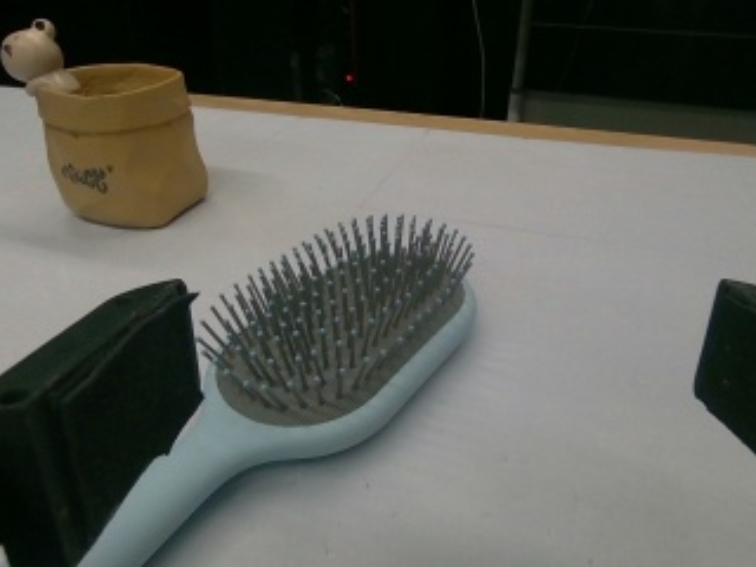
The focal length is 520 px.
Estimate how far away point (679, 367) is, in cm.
19.8
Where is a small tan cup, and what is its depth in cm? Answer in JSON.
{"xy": [126, 168], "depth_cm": 27.4}
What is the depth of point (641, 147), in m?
0.383
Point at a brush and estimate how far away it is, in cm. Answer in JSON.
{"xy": [322, 386], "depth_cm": 16.1}
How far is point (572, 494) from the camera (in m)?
0.156
